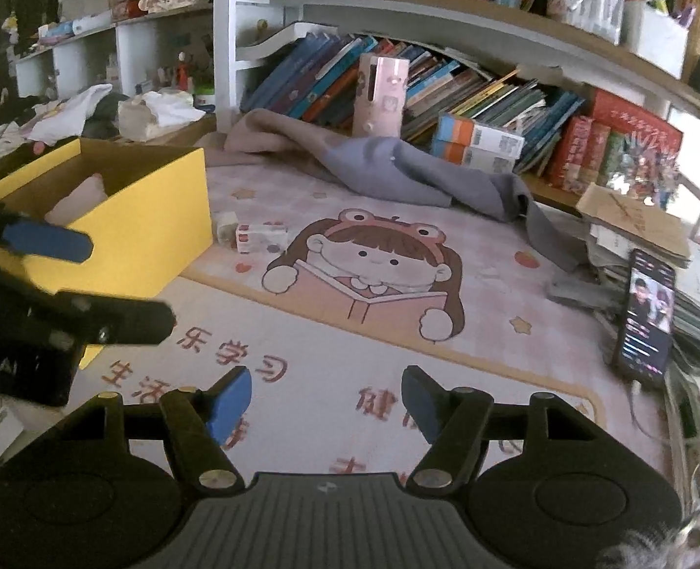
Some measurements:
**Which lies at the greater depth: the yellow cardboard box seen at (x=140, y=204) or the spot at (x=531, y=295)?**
The spot at (x=531, y=295)

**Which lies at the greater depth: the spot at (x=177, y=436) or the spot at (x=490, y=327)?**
The spot at (x=490, y=327)

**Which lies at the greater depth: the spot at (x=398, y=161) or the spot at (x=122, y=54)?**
The spot at (x=122, y=54)

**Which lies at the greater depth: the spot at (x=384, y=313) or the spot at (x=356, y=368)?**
The spot at (x=384, y=313)

